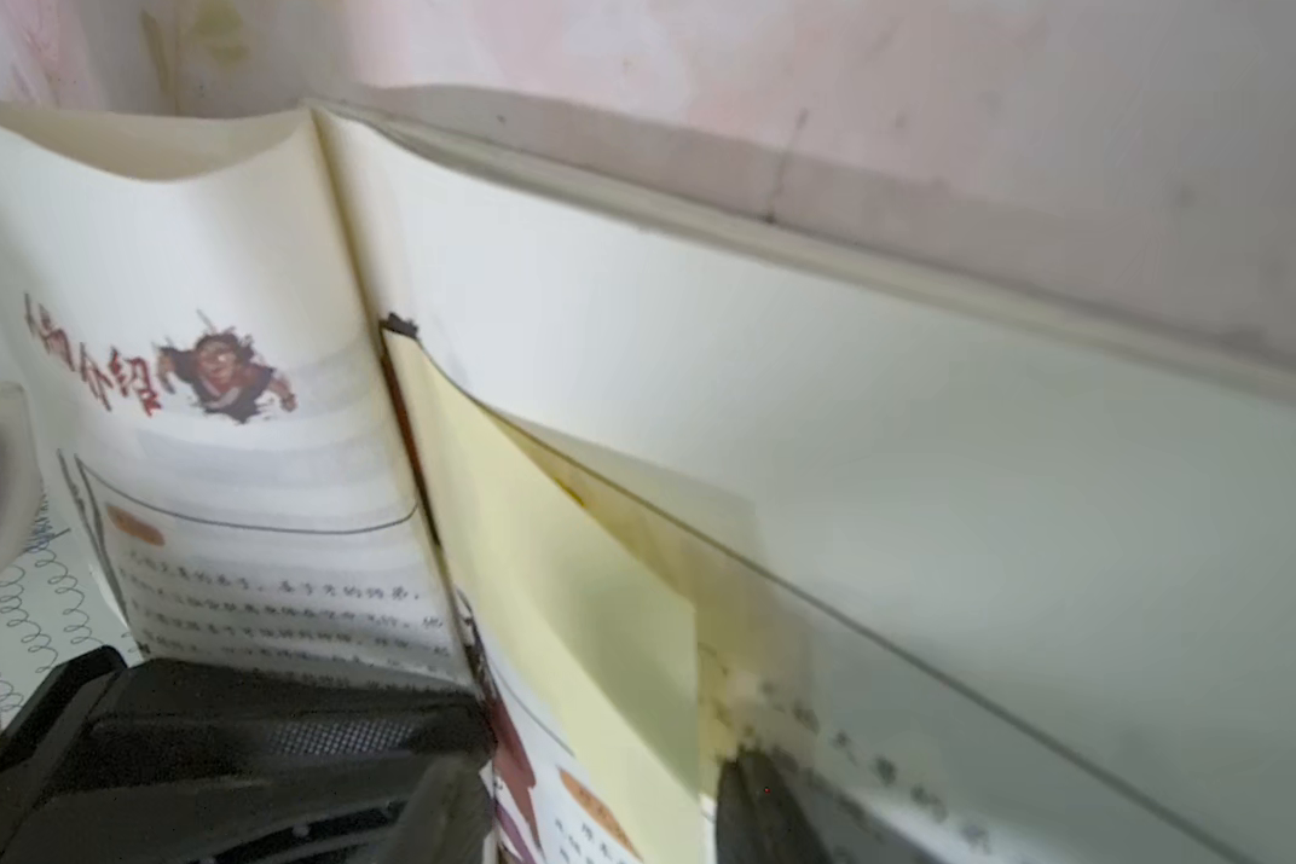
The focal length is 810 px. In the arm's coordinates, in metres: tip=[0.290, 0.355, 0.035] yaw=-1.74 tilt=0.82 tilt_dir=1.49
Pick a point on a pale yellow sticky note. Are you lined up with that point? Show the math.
Pale yellow sticky note: at (596, 631)
Where the gripper would land if lowered straight down: (695, 707)
Error right in the image ~ -0.017 m
Error up in the image ~ 0.000 m
Image right, in the arm's axes = (cos(yaw), sin(yaw)) = (cos(-1.74), sin(-1.74)) = (-0.168, -0.986)
Image up, in the arm's axes = (-sin(yaw), cos(yaw)) = (0.986, -0.168)
Move = error right * image right + error up * image up = -0.017 * (-0.168, -0.986) + 0.000 * (0.986, -0.168) = (0.003, 0.017) m
Goal = tip + move = (0.290, 0.355) + (0.003, 0.017) = (0.293, 0.372) m
Distance to move = sqrt(0.003**2 + 0.017**2) = 0.017 m
Lined up (within 0.02 m)? 0.017 < 0.02, so yes
